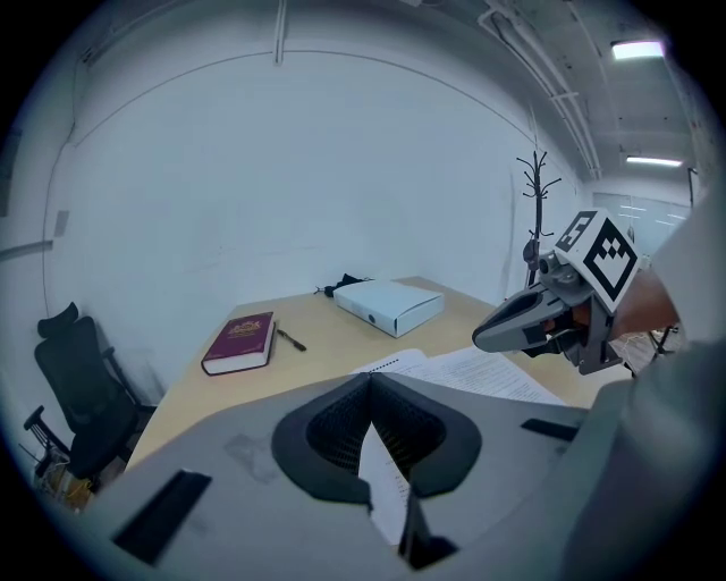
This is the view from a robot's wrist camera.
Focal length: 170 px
**Question:** Compared with point (328,191), is the open pages at (487,373) closer to the camera? Write 1 for yes and 0 for no.
**Answer:** 1

**Question:** Compared with point (276,334), is point (281,373) closer to the camera? Write 1 for yes and 0 for no.
**Answer:** 1

**Question:** Compared with point (447,277), is point (217,284) closer to the camera? Write 1 for yes and 0 for no.
**Answer:** 1

**Question:** Compared with point (372,378), is point (408,329) closer to the camera? Write 1 for yes and 0 for no.
**Answer:** 0

**Question:** Estimate the true distance between point (447,277) and the open pages at (487,373). Measure in cm.
**Answer:** ~91.0cm

